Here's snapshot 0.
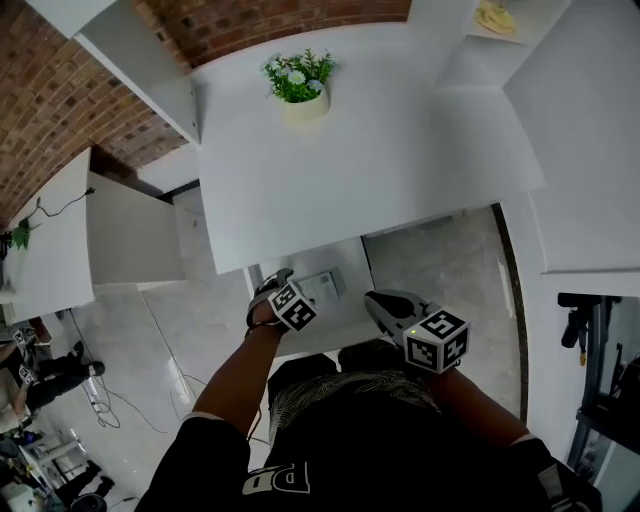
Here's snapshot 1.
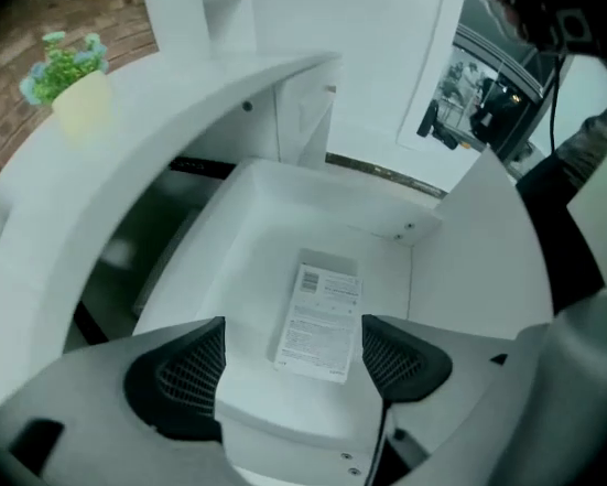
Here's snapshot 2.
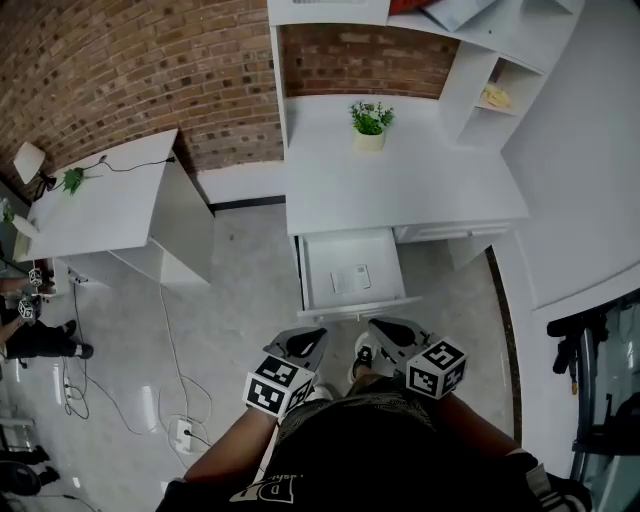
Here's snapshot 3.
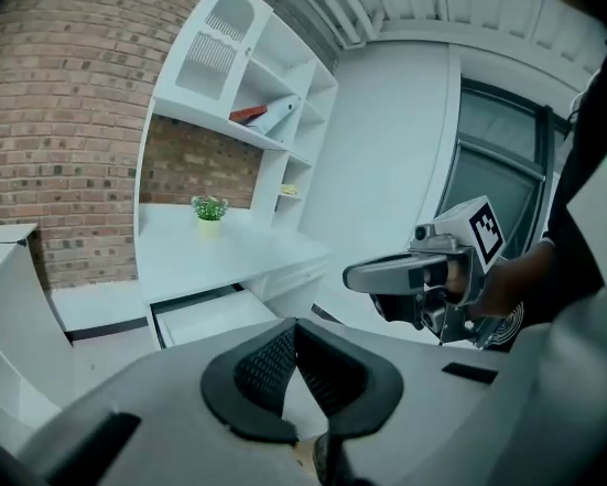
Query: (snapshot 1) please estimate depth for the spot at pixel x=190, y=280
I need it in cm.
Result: about 17.7cm
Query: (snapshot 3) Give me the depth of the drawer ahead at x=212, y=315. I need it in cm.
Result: about 49.1cm
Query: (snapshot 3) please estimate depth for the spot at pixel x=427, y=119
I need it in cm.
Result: about 88.6cm
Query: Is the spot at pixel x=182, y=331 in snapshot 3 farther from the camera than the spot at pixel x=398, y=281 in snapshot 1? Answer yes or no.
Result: yes
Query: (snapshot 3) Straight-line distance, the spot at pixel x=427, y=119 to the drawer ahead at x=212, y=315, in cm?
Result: about 172.2cm
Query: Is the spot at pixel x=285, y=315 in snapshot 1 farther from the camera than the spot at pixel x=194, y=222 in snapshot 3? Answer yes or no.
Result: no
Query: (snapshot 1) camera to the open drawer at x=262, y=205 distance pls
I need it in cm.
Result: about 27.1cm
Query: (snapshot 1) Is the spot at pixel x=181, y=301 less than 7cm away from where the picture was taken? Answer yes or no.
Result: no
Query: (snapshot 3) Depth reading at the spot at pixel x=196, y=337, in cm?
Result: about 39.5cm
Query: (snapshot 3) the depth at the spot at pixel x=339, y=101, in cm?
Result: about 121.2cm
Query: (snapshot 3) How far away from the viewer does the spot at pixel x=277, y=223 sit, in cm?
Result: about 127.3cm
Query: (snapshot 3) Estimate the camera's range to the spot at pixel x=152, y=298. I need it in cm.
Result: about 30.0cm
